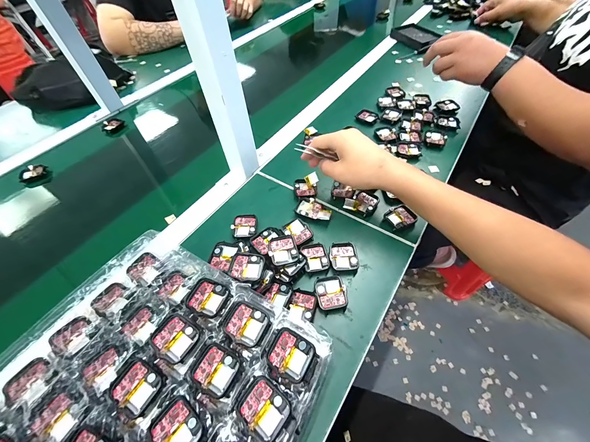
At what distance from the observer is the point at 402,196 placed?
0.338m

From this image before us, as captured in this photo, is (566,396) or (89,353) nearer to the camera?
(89,353)

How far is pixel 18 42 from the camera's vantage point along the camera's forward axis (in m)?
1.760

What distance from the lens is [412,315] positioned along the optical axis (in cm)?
100.7

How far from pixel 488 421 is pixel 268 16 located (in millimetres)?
1863

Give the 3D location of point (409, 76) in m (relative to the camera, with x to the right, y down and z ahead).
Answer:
(0.302, -0.381, 0.677)

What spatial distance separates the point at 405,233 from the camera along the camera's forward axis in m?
0.387

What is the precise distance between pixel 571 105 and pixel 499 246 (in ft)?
1.087

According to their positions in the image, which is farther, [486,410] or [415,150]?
[486,410]

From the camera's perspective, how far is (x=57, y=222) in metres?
0.985

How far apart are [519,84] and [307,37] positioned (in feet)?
4.427

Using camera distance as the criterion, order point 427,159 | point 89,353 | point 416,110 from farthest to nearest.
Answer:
point 416,110 > point 427,159 > point 89,353

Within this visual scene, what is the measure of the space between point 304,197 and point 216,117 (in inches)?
7.08

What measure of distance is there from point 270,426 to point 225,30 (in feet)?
1.363

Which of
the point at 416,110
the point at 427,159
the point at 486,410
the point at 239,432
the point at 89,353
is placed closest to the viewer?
the point at 239,432

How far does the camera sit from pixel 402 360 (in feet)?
2.979

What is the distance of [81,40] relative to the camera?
531mm

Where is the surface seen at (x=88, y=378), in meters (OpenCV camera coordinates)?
(-0.201, 0.154, 0.249)

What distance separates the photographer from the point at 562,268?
265mm

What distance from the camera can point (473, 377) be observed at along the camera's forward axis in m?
0.873

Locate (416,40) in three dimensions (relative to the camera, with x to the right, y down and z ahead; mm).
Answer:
(353, -526, 748)

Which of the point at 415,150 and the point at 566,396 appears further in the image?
the point at 566,396

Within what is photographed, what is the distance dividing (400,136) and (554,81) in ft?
0.834
